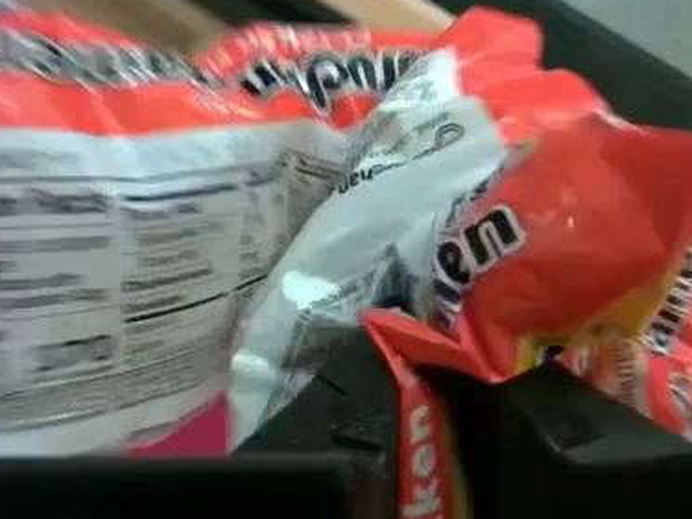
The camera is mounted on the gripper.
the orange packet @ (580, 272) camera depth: 7.5 centimetres
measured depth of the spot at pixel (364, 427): 6.4 centimetres
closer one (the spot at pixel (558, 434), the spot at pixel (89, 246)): the spot at pixel (558, 434)
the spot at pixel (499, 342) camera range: 8.1 centimetres
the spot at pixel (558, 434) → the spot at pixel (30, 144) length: 8.4 centimetres
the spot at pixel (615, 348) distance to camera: 8.5 centimetres
